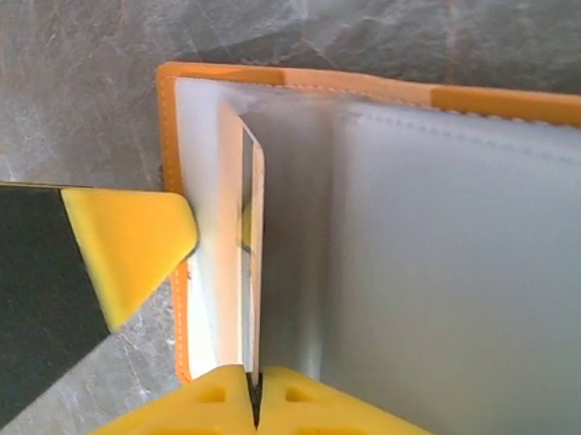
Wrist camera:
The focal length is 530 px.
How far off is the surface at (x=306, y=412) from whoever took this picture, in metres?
0.074 metres
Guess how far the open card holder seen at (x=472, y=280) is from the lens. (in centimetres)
7.7 centimetres
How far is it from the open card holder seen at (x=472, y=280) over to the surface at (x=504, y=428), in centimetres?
2.3 centimetres
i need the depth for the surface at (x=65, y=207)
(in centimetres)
11.7 centimetres
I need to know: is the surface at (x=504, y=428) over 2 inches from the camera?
Yes
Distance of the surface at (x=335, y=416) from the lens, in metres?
0.074 metres
